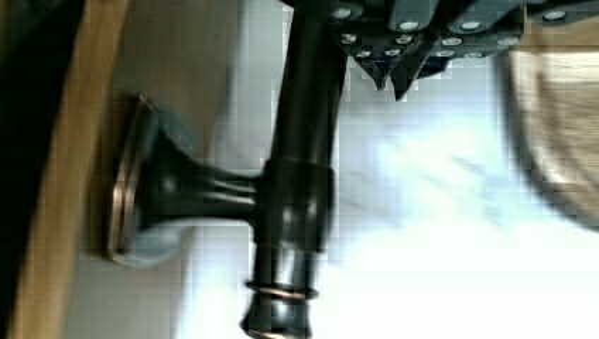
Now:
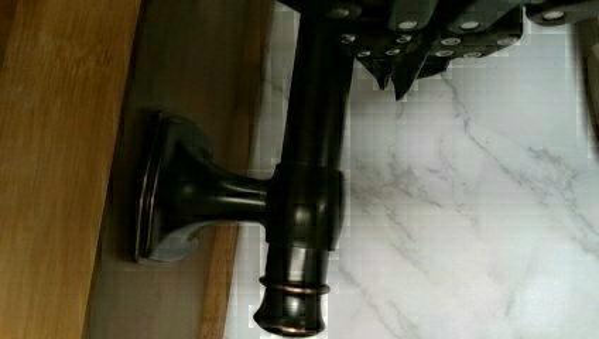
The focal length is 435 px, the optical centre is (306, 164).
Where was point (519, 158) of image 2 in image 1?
[443, 167]
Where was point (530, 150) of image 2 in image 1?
[454, 159]
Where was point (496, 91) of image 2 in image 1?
[424, 101]
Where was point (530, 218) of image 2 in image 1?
[452, 225]
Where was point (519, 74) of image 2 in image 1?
[446, 86]
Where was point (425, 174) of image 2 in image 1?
[354, 179]
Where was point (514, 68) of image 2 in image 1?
[443, 80]
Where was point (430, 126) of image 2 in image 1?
[360, 132]
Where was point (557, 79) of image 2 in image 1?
[482, 92]
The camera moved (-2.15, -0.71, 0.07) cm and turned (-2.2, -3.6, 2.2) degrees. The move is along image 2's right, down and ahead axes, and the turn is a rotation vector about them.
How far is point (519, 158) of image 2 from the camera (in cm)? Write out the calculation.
Same point in image 1: (443, 167)
Lens distortion: small
Corrected for the turn = (443, 167) rotated by (2.2, 3.6, -2.2) degrees = (473, 144)
Disparity in x = 473 - 519 = -46 px
Pixels from centre = 473 - 306 = 167 px
Depth = (focal length * move right - pixels from centre * move ahead) / disparity = (435 * (-2.15) - 167 * 0.07) / (-46) = (-935.25 - 11.69) / (-46) = -946.94 / (-46) = 20.6 cm
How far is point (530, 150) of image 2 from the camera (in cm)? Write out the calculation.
Same point in image 1: (454, 159)
Lens distortion: small
Corrected for the turn = (454, 159) rotated by (2.2, 3.6, -2.2) degrees = (485, 136)
Disparity in x = 485 - 530 = -45 px
Pixels from centre = 485 - 306 = 179 px
Depth = (focal length * move right - pixels from centre * move ahead) / disparity = (435 * (-2.15) - 179 * 0.07) / (-45) = (-935.25 - 12.53) / (-45) = -947.78 / (-45) = 21.1 cm
